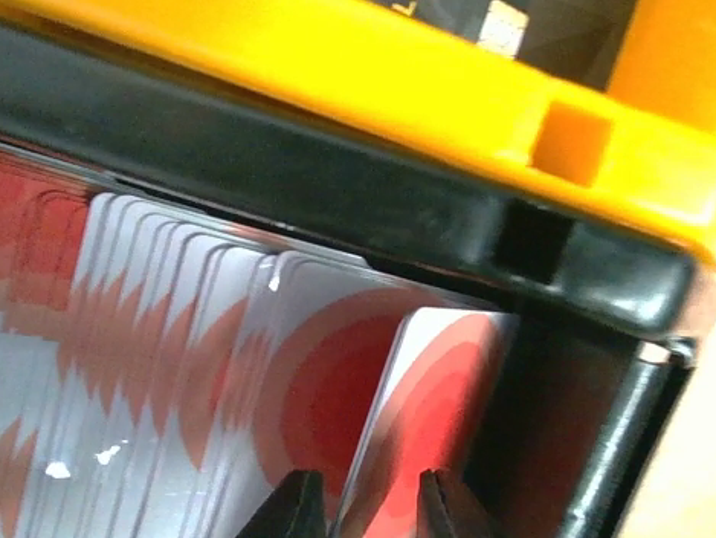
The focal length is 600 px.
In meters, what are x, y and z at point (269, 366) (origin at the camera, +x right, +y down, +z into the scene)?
(-0.016, 0.018, 0.110)

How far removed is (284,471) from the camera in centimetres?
11.2

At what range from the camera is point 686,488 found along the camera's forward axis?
14.9cm

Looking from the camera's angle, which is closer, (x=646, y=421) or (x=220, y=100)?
(x=220, y=100)

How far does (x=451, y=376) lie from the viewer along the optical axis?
0.104 metres

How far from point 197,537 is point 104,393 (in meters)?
0.034

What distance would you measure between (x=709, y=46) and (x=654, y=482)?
0.347 feet

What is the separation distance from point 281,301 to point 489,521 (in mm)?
53

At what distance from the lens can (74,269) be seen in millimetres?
107

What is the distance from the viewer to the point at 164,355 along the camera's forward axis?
0.110 m

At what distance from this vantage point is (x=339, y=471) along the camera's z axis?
0.112m

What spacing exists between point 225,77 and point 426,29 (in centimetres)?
1.8

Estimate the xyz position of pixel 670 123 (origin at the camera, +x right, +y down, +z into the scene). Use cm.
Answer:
(3.0, -1.4, 5.7)

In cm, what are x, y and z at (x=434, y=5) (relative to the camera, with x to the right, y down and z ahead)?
(1.4, -4.9, 11.2)

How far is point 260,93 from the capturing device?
0.054 meters

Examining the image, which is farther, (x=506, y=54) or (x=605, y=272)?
(x=506, y=54)

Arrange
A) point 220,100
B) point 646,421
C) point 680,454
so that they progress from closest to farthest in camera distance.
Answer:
point 220,100 < point 646,421 < point 680,454

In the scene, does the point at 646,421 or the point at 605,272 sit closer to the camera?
the point at 605,272

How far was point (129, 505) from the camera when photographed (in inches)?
4.52

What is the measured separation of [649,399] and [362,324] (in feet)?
0.165

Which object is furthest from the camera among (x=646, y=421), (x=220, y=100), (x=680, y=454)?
(x=680, y=454)

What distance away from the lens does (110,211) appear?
0.345 ft
